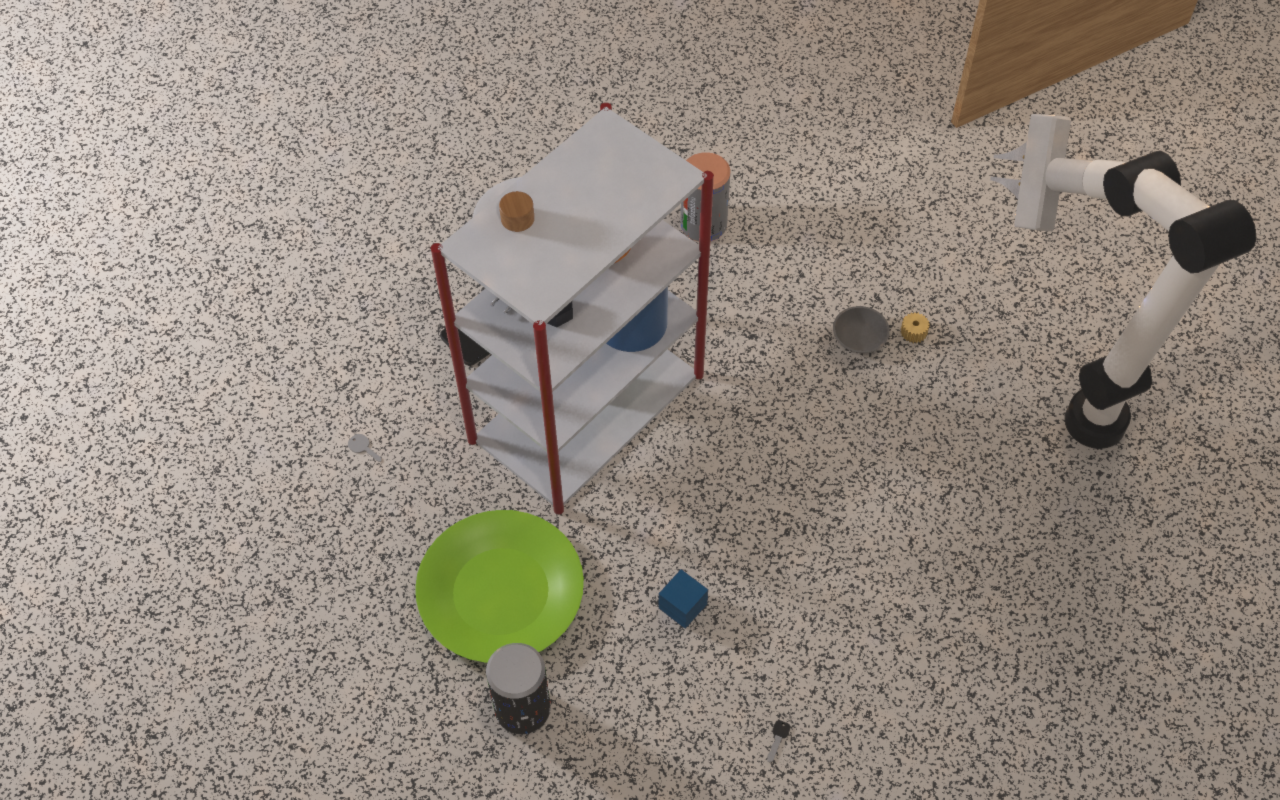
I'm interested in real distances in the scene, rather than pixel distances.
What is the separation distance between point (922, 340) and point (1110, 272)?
294mm

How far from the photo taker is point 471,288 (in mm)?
2201

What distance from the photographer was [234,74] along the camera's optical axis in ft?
7.925

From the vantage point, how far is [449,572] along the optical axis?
196.3 centimetres

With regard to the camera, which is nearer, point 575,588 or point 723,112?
point 575,588

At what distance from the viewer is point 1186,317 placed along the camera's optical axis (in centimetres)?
216.7

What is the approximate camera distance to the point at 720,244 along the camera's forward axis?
2238 millimetres

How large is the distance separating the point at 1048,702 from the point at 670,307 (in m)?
0.661

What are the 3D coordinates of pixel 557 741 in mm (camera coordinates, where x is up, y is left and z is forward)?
(-398, 96, 1855)

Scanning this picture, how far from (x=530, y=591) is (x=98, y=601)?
0.530 m

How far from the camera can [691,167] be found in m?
1.781

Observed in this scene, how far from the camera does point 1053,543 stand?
1.987 m

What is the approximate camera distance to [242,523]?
2.010 meters

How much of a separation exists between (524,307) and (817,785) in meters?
0.646

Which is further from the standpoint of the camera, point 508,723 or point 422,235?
point 422,235

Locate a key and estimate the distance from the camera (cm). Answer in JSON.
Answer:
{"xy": [779, 735], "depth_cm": 185.4}

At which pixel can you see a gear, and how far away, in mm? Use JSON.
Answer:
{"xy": [914, 327], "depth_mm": 2136}

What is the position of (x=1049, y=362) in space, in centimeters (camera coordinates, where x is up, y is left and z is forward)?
(5.0, -54.7, 213.0)

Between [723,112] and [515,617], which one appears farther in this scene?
[723,112]
